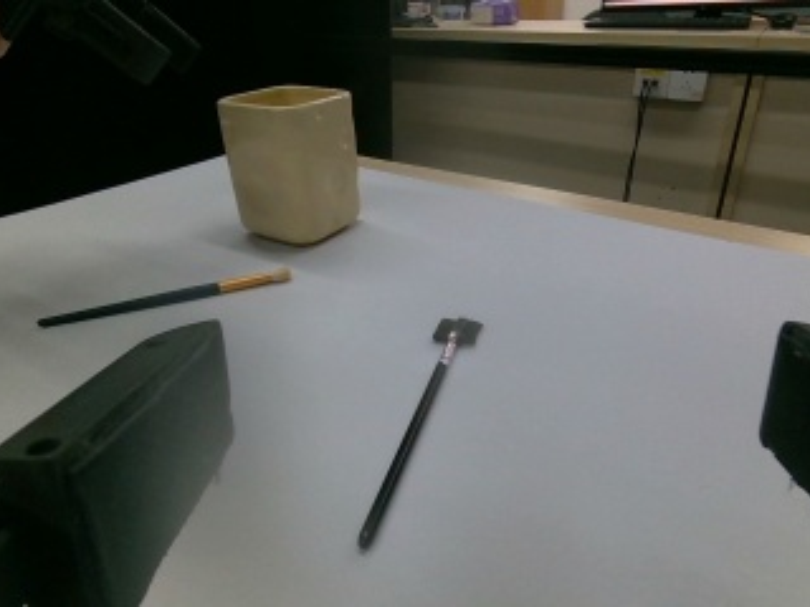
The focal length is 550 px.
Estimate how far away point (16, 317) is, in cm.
35.7
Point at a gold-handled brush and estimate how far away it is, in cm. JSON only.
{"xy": [231, 284], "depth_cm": 38.0}
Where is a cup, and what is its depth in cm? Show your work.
Location: (287, 122)
Edge pixels: (232, 172), (356, 158)
Apparent size = √((356 - 232)² + (172 - 158)²) = 125 px
Actual size ≈ 9.6 cm
Depth = focal length · actual size / apparent size = 550 · 9.6 / 125 = 42.2 cm
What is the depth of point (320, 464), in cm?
24.1
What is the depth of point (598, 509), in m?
0.216
